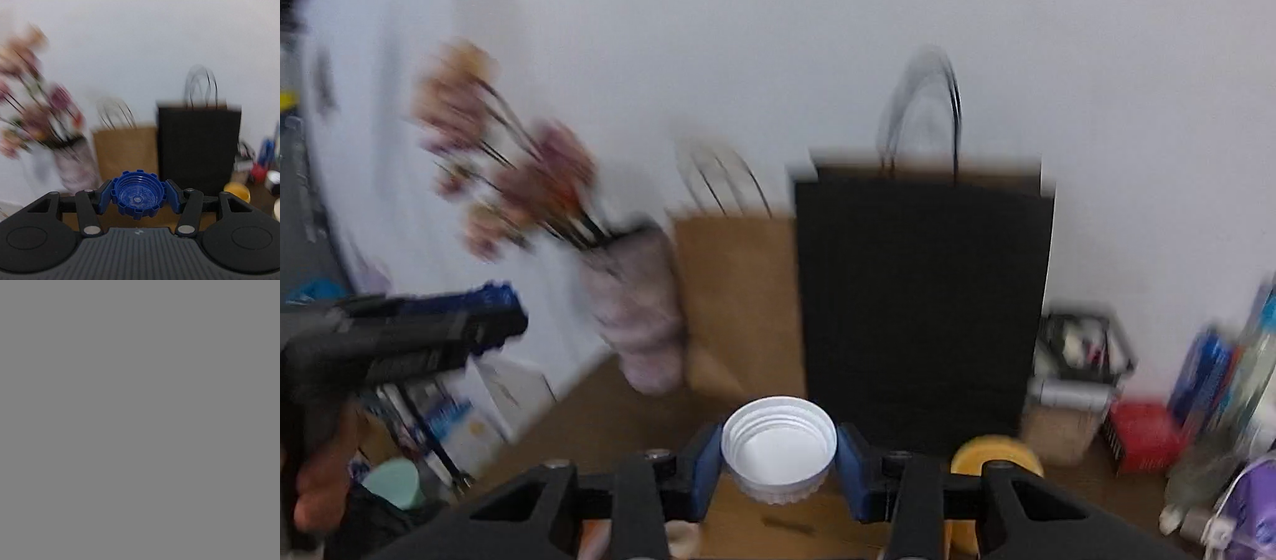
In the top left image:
**I want to know how far pixel (256,129) is from the camera. (in inches) Digits only.**
22.0

**From the camera's point of view, is pixel (216,79) or pixel (108,195) farther away?**
pixel (216,79)

**If you stretched a string from pixel (108,195) straight to the blue cap at (138,195), how long would it be? (in inches) Digits only.**
1.2

**What distance separates the blue cap at (138,195) from the camera? (in inches) Digits only.**
5.6

**Can you tell how far pixel (121,203) is from the camera? (in inches) Digits only.**
5.1

**I'd like to know which is nearer the camera: pixel (88,213) or pixel (134,73).**
pixel (88,213)

**depth from camera for pixel (75,108)
(in inches) Digits only.**
12.2

